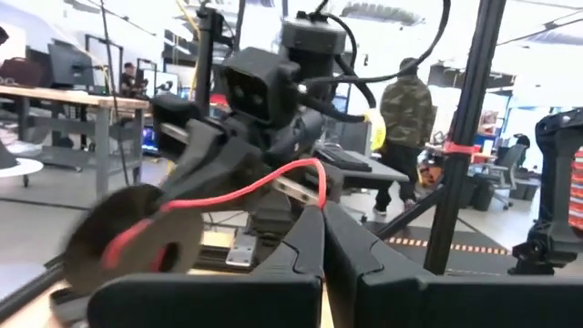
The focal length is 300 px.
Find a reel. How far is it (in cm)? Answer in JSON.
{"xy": [130, 238], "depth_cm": 15.8}
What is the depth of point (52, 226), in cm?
223.7
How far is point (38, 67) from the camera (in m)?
2.649
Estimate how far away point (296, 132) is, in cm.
27.7
